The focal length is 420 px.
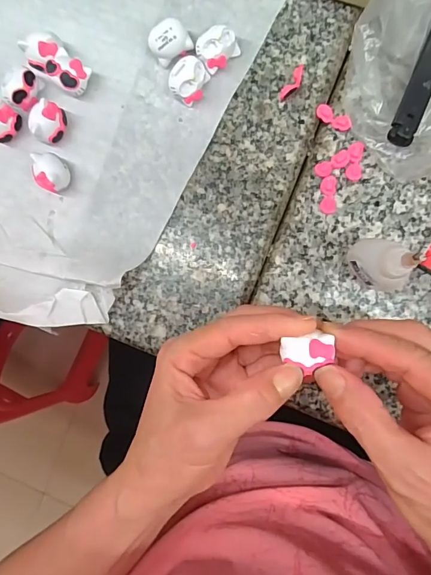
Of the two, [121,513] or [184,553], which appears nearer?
[121,513]

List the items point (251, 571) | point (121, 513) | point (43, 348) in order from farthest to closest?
point (43, 348), point (251, 571), point (121, 513)

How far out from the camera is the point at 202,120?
0.928 ft

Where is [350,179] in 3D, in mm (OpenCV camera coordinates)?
(89, -71, 275)

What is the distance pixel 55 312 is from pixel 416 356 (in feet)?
0.75

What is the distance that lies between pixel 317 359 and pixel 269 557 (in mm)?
159

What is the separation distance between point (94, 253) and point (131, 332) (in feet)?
0.20

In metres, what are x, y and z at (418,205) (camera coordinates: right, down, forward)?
(0.133, -0.054, 0.274)

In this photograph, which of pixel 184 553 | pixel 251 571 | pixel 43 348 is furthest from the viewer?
pixel 43 348

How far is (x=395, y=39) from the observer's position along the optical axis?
24.9 centimetres

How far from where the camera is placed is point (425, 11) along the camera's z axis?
0.24 meters

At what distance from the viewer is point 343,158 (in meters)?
0.27

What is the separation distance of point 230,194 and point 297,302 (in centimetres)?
8.6

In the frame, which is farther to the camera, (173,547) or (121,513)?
(173,547)

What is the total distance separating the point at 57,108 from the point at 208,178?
110 mm

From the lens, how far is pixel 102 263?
0.28 meters

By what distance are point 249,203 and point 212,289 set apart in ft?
0.21

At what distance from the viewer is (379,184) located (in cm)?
27.6

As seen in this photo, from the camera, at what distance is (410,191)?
0.27 metres

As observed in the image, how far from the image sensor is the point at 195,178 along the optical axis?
0.28 metres

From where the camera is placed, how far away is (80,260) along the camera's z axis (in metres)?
0.28

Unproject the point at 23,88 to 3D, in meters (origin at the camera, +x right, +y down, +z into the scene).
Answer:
(-0.127, -0.131, 0.276)
